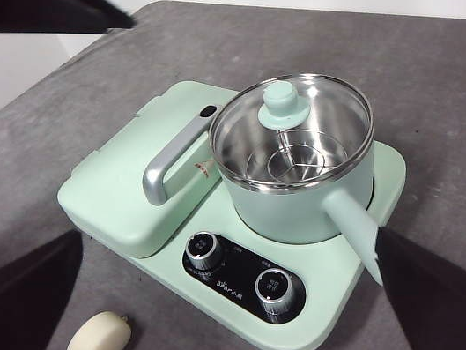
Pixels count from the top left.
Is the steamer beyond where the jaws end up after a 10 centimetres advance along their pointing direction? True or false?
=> True
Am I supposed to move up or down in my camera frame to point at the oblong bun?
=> Down
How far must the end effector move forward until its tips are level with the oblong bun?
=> 19.3 centimetres
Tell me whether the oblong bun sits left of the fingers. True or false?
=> True
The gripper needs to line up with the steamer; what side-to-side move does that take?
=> 5.4 centimetres right
